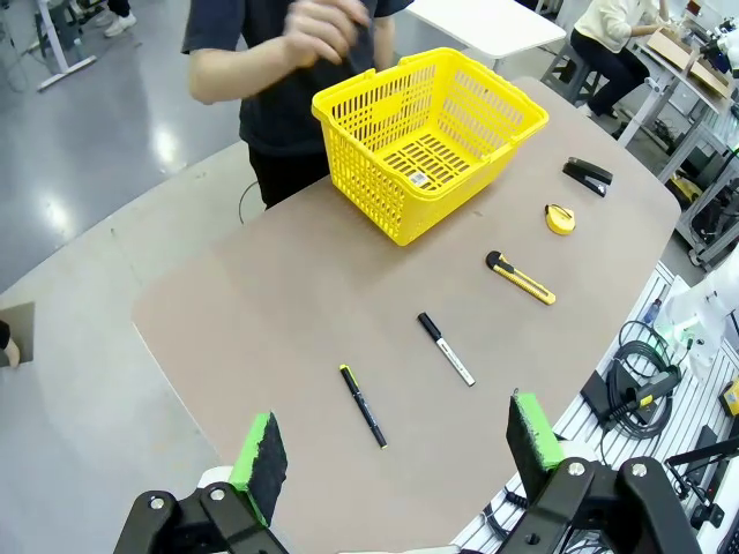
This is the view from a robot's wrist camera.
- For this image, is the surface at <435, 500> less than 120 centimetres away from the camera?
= yep
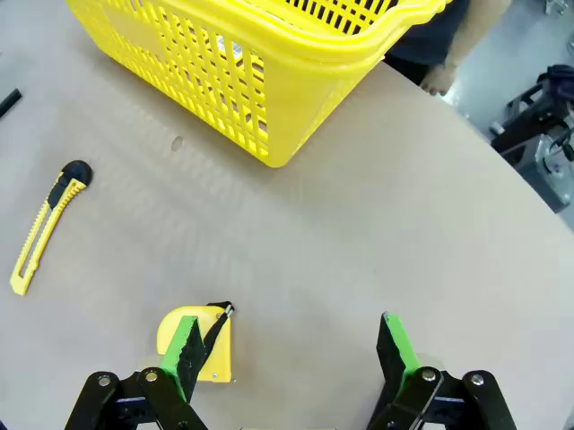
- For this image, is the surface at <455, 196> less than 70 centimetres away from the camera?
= yep
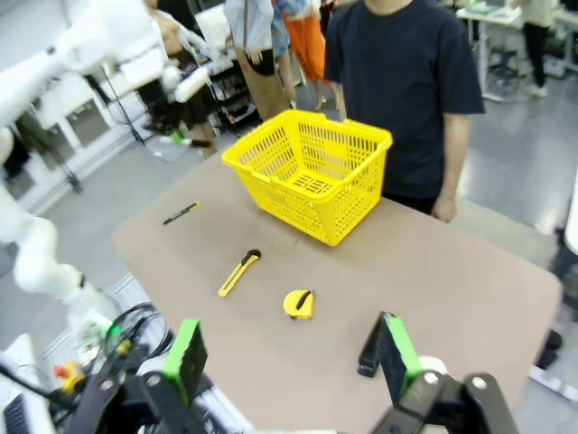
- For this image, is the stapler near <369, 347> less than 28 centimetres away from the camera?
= nope
